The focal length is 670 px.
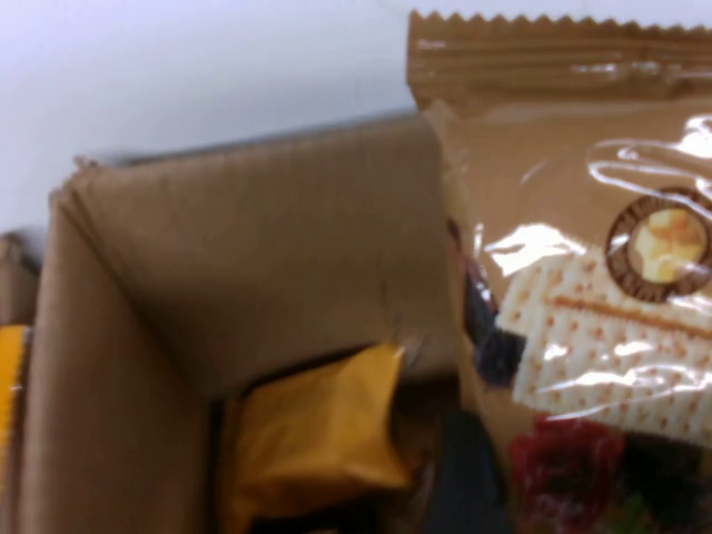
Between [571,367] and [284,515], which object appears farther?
[284,515]

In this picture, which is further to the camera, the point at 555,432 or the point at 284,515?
the point at 284,515

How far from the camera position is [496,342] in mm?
109

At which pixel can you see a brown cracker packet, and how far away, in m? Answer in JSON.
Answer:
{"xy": [577, 278], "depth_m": 0.108}

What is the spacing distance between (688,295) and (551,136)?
33mm

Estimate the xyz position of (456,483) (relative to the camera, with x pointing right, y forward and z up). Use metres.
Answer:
(0.014, 0.090, -0.027)

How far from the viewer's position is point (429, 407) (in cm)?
30.5

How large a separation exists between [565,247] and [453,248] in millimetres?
17

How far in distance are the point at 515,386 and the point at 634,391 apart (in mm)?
19

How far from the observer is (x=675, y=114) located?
10.7 cm

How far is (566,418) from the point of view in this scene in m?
0.108

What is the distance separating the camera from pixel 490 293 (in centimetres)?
10.8

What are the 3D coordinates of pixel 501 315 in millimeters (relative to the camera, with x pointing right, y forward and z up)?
(24, 108, -5)

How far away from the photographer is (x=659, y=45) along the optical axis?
0.345 ft

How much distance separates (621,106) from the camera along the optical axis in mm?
107

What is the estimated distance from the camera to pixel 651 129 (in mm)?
107

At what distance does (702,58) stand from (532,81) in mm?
27
